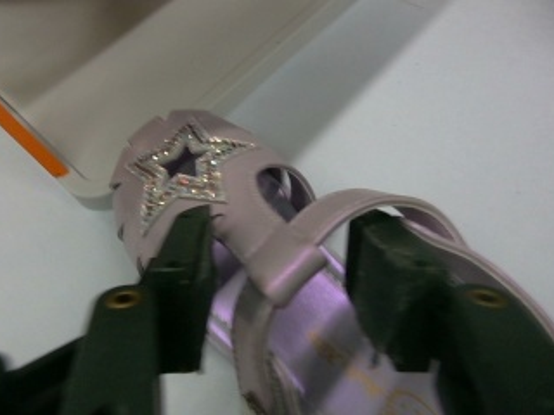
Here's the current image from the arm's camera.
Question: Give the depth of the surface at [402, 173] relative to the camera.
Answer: 17.2 cm.

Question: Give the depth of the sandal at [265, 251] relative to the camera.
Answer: 8.3 cm.

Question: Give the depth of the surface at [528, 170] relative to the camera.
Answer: 16.7 cm.

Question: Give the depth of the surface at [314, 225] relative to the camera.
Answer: 8.5 cm.

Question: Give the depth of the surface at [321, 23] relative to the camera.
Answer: 22.1 cm.

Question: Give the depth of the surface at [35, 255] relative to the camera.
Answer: 17.2 cm.

